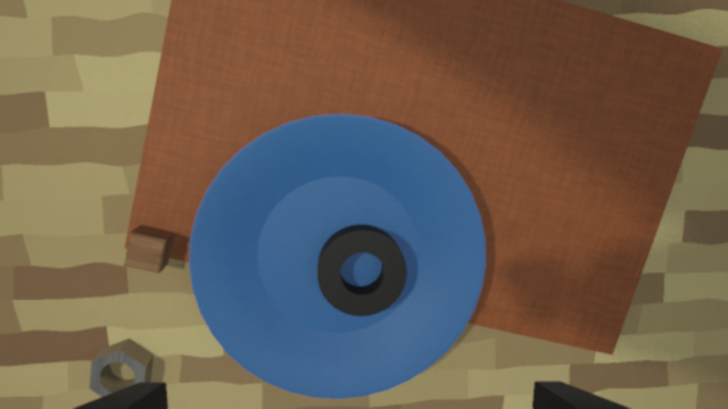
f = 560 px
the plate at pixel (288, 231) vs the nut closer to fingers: plate
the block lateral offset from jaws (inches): 5.5 left
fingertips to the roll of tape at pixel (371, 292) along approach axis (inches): 10.0
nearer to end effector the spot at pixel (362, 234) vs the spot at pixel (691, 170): spot at pixel (362, 234)
